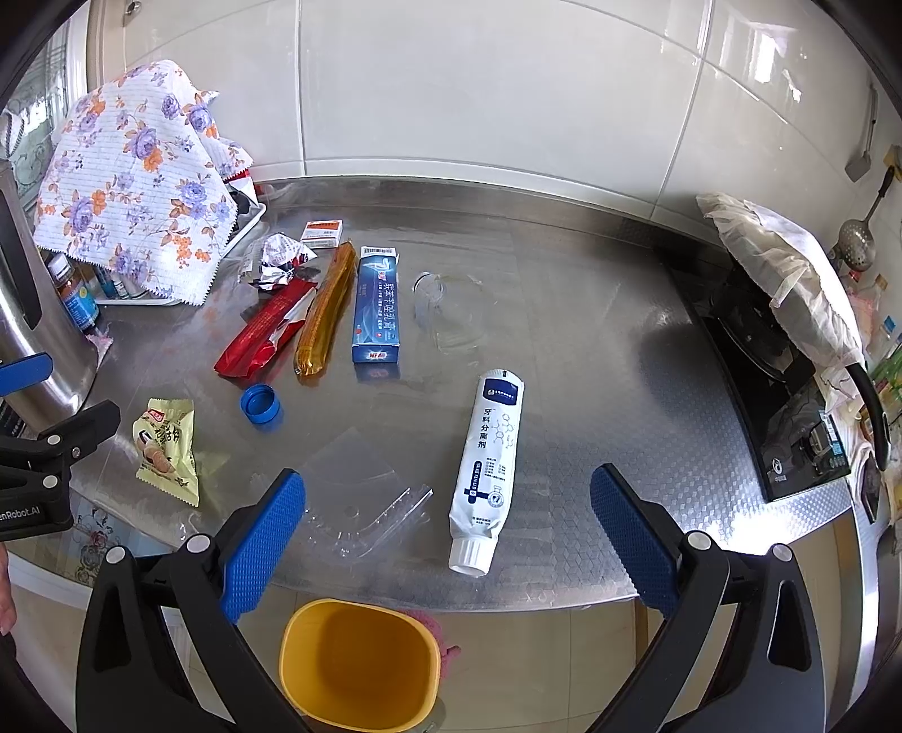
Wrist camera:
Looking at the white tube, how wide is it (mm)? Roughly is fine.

40 millimetres.

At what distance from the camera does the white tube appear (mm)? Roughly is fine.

232 millimetres.

